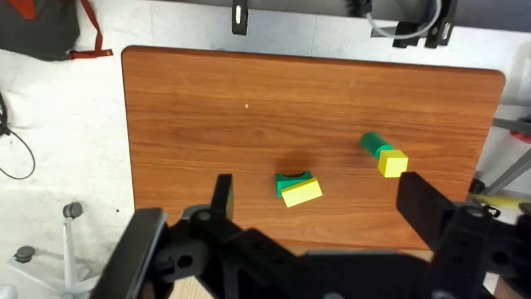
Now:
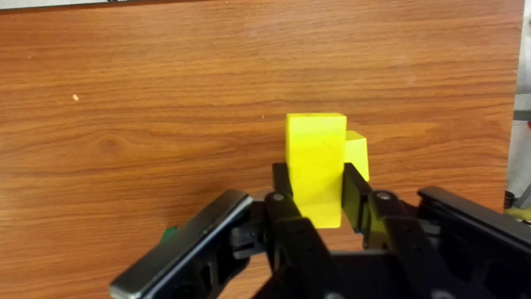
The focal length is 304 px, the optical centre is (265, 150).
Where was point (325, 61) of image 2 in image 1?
[387, 104]
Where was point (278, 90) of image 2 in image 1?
[357, 116]
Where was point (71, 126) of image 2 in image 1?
[241, 121]
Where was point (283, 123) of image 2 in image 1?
[356, 135]
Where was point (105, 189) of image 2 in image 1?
[250, 157]
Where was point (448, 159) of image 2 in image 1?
[442, 166]
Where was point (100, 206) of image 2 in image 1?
[245, 165]
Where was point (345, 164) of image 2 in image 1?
[400, 172]
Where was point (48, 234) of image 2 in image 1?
[213, 176]
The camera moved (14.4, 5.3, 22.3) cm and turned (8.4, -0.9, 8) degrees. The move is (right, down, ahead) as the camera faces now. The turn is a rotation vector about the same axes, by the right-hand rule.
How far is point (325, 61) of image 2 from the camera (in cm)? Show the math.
Same point in image 1: (387, 104)
Lens distortion: small
Corrected for the turn = (387, 104) rotated by (-8.4, 0.9, -8) degrees = (386, 132)
Parallax in y = 132 - 61 = 71 px
Pixels from centre = 132 - 150 = -18 px
Depth = (focal length * move down - pixels from centre * move ahead) / parallax = (304 * 5.3 - (-18) * 22.3) / 71 = (1611.2 - (-401.4)) / 71 = 2012.6 / 71 = 28.3 cm
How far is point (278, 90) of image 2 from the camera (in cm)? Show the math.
Same point in image 1: (357, 116)
Lens distortion: small
Corrected for the turn = (357, 116) rotated by (-8.4, 0.9, -8) degrees = (359, 148)
Parallax in x = 359 - 278 = 81 px
Pixels from centre = 359 - 265 = 94 px
Depth = (focal length * move right - pixels from centre * move ahead) / parallax = (304 * 14.4 - 94 * 22.3) / 81 = (4377.6 - 2096.2) / 81 = 2281.4 / 81 = 28.2 cm
